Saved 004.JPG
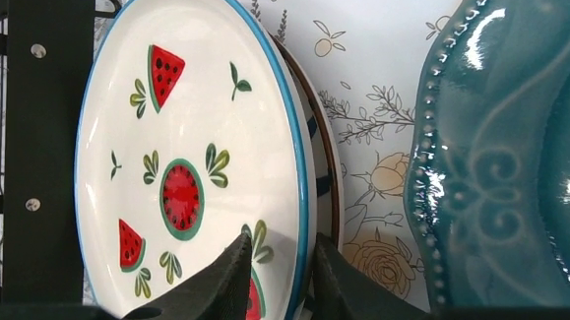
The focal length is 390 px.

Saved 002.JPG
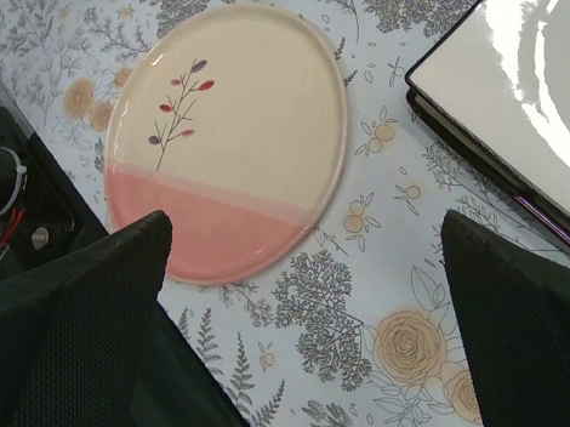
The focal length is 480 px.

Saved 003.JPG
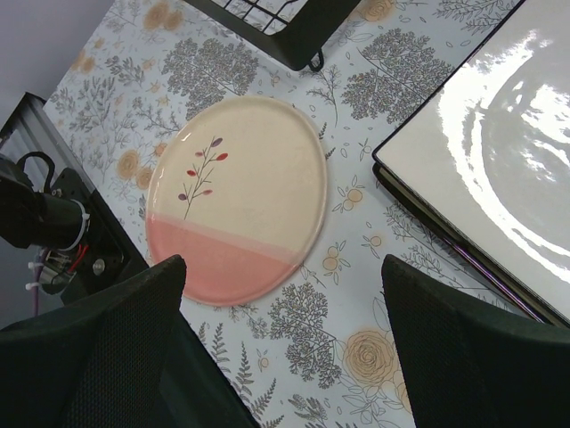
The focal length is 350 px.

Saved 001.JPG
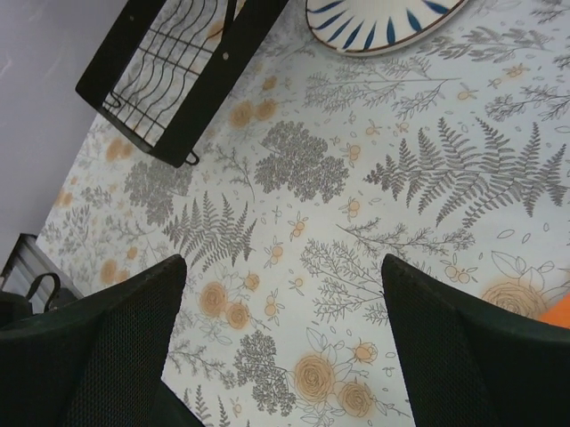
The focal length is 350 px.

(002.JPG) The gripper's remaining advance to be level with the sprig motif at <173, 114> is 18.9 centimeters.
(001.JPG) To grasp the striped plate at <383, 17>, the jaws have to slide right.
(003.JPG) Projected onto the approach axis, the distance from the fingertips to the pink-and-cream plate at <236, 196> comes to 15.5 centimeters.
